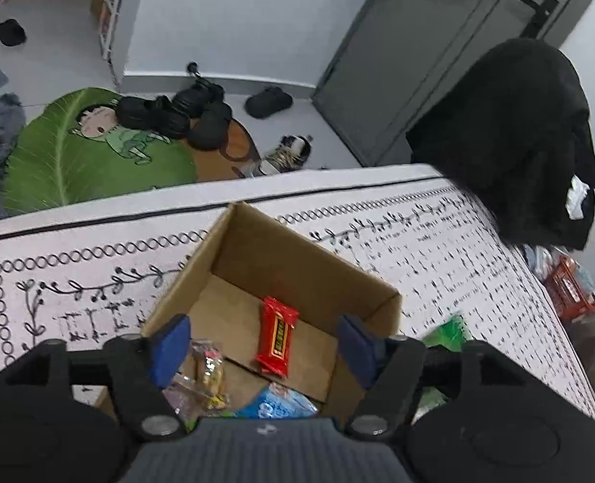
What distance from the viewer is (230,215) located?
26.7cm

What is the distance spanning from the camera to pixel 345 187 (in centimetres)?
48.2

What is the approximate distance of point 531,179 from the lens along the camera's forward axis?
1.801ft

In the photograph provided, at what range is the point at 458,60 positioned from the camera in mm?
1051

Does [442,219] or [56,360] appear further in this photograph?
[442,219]

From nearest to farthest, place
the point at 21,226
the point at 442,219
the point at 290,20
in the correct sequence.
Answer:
the point at 21,226
the point at 442,219
the point at 290,20

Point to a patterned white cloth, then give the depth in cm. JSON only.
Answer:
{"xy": [461, 260], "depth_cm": 50.9}

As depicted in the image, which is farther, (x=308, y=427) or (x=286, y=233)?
(x=286, y=233)

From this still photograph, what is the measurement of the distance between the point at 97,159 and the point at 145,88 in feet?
1.35

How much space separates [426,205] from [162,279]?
425 mm

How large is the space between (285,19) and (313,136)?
502 millimetres

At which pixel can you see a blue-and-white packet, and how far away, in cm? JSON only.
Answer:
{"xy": [279, 403], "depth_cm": 25.7}

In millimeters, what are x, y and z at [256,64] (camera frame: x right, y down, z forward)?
(-156, -721, 1317)

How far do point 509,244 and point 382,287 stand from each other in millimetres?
488

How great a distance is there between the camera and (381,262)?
43.4 centimetres

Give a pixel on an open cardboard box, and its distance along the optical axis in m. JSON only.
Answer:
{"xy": [308, 260], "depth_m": 0.278}

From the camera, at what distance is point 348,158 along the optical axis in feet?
4.80

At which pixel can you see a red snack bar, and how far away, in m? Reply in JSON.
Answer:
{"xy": [276, 335], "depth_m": 0.293}

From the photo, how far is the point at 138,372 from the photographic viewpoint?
0.08 m

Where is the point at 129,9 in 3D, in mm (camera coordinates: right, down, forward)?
(-549, -788, 920)

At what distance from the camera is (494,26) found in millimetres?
906
